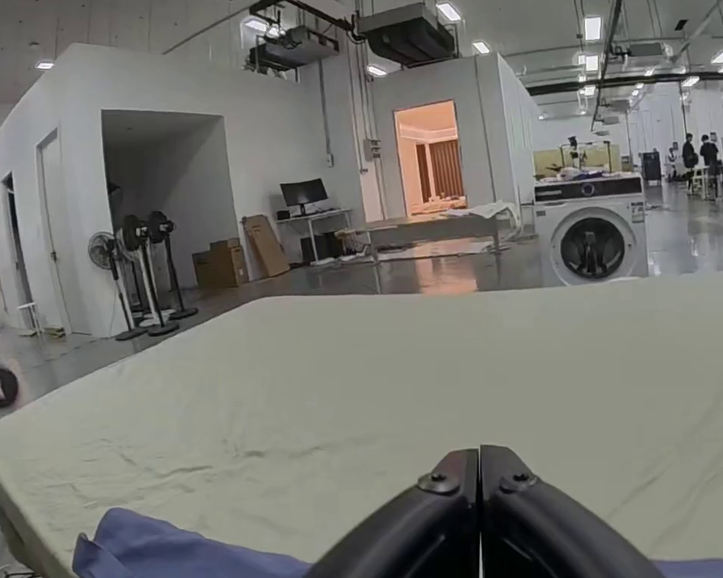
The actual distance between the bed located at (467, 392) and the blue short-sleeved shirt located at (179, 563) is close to 0.48 m.
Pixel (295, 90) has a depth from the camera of 6.93 m.
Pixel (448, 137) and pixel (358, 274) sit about 3.45 m from each other.
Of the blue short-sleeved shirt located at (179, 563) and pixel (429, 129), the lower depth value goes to the blue short-sleeved shirt located at (179, 563).
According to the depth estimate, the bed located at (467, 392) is 0.67 m from the camera.
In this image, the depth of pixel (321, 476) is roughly 0.53 m.
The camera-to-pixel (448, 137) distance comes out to 7.29 m.
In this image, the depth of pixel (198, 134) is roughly 5.96 m.
